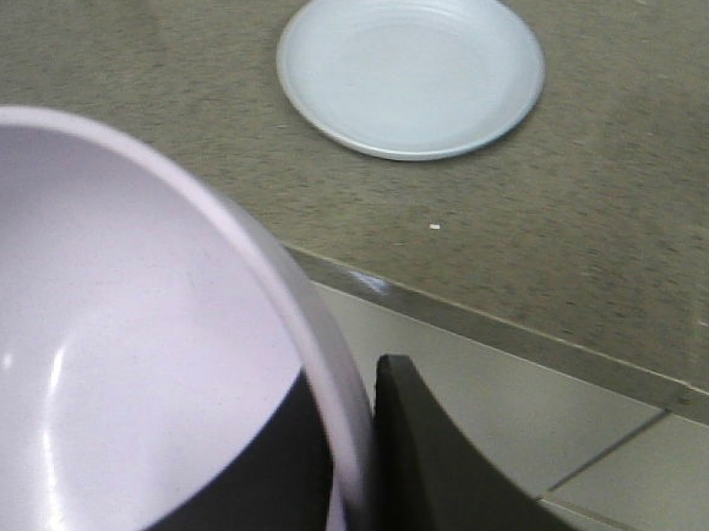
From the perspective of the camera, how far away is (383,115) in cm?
50.7

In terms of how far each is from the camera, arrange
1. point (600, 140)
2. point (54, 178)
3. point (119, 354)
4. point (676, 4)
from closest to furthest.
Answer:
point (54, 178), point (119, 354), point (600, 140), point (676, 4)

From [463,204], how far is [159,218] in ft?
1.15

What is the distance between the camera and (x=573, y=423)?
0.50 m

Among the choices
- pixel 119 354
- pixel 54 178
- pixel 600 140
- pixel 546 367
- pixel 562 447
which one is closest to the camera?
pixel 54 178

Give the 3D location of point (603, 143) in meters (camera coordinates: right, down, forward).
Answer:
(0.206, -0.101, 0.503)

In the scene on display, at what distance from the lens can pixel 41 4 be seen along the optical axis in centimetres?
58.8

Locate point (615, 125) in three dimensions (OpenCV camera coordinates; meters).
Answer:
(0.221, -0.119, 0.514)

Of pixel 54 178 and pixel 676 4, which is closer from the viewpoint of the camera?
pixel 54 178

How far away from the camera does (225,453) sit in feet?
0.51

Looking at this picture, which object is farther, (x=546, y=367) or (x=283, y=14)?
(x=283, y=14)

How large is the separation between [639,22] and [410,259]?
1.184 feet

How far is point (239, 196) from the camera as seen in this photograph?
1.543 feet

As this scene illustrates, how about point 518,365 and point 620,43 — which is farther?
point 620,43

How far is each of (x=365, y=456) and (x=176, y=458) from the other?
84mm

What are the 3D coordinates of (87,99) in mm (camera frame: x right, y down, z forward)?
(-228, -142, 521)

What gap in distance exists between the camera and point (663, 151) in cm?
50.1

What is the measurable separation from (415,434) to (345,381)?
21mm

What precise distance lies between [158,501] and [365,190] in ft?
1.12

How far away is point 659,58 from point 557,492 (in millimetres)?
444

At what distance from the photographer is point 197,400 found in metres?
0.16

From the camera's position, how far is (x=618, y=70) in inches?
21.65

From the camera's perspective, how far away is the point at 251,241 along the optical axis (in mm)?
96
